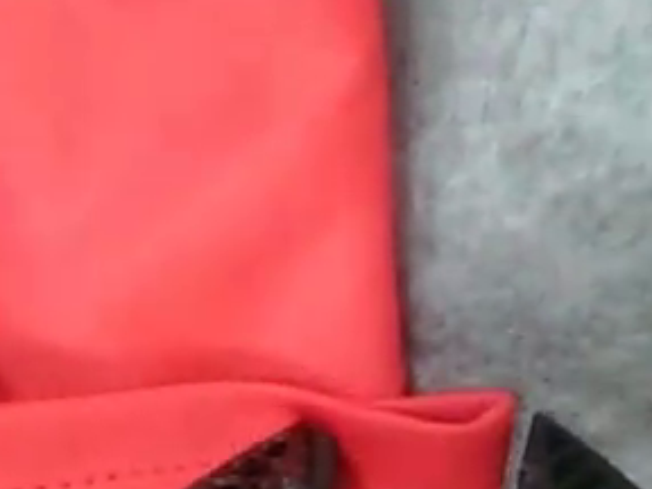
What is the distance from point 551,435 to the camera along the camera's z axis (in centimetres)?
12.0

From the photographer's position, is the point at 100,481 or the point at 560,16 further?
the point at 100,481

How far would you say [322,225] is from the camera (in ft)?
0.370

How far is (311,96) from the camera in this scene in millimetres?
108

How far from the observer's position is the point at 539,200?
11.4cm

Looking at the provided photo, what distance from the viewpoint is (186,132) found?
11.1 centimetres

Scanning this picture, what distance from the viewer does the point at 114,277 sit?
0.386ft

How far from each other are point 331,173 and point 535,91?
23 mm

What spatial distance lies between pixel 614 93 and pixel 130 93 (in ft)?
0.166

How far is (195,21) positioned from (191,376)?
0.135 feet

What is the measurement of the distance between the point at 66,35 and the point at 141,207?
0.063 ft

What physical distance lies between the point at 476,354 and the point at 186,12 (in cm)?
5.1

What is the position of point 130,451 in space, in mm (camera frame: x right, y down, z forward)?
(-24, 25, 127)

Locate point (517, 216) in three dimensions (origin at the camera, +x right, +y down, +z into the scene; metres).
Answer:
(0.021, -0.003, 0.115)

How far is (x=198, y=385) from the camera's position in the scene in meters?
0.120

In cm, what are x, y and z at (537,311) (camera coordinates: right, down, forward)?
(2.5, 0.8, 12.0)

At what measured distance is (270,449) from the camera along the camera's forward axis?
0.119 m

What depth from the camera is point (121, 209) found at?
11.5 cm

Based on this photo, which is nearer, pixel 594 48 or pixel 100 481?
pixel 594 48

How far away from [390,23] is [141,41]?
0.026 meters
